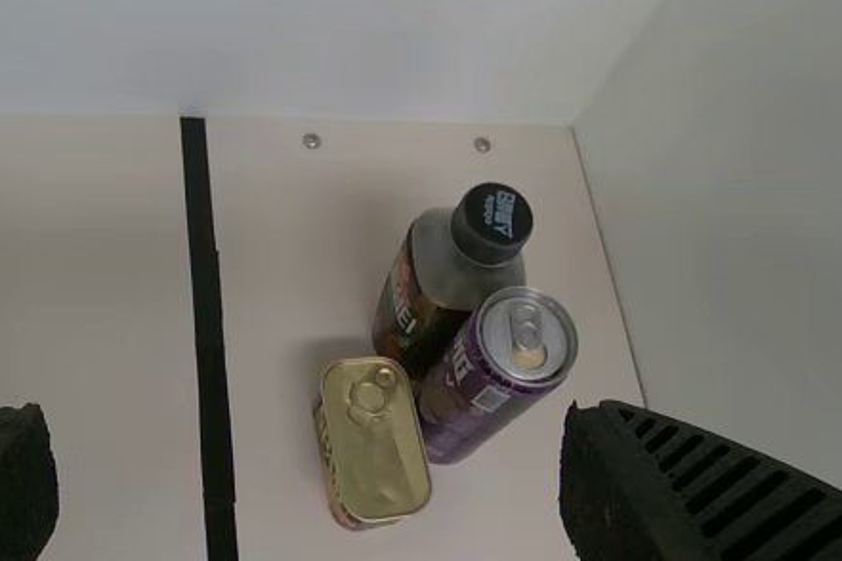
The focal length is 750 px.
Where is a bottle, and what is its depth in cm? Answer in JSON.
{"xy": [461, 254], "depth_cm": 39.3}
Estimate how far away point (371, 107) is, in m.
0.579
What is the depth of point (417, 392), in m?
0.476
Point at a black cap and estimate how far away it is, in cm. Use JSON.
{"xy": [489, 226], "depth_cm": 37.8}
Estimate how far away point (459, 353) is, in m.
0.392
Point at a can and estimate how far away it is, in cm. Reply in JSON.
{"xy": [510, 357], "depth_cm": 37.0}
